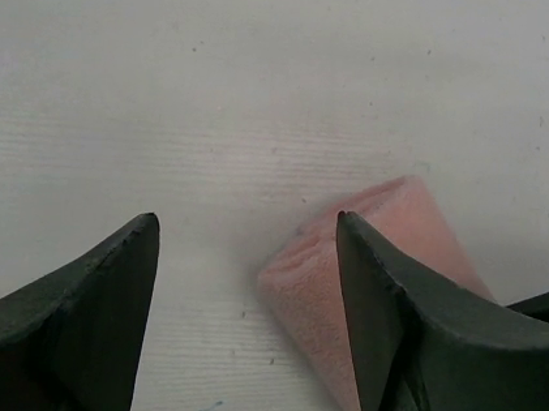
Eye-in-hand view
Does the TCP fall short of the pink towel at x=299, y=282 after 1 cm along its heading? (yes/no) -> yes
How far left/right must the TCP travel to sit in line with the pink towel at x=299, y=282? (in centimetres) -> right 1.9 cm
